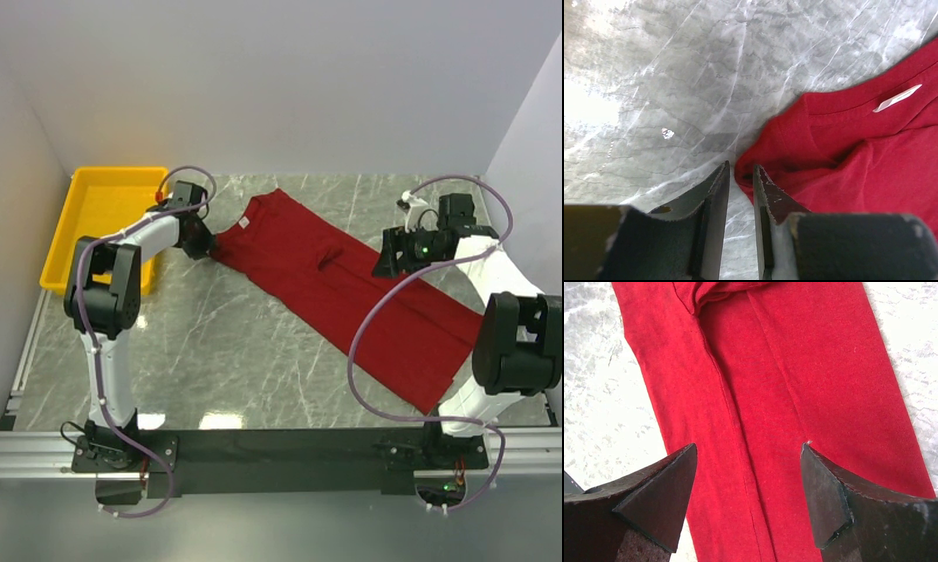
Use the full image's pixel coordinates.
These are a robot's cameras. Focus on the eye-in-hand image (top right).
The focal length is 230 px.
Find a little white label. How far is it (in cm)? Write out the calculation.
Location: (897, 97)
Endpoints: (872, 111), (921, 85)
Size in pixels = sqrt((921 - 872)**2 + (111 - 85)**2) = 55 px
Physical size ~ 4.0 cm
Distance from the camera = focal length * physical size / size in pixels = 230 * 4.0 / 55 = 16.7 cm
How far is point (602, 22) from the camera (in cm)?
10.1
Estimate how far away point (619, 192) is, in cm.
13.8
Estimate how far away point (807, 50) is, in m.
0.138
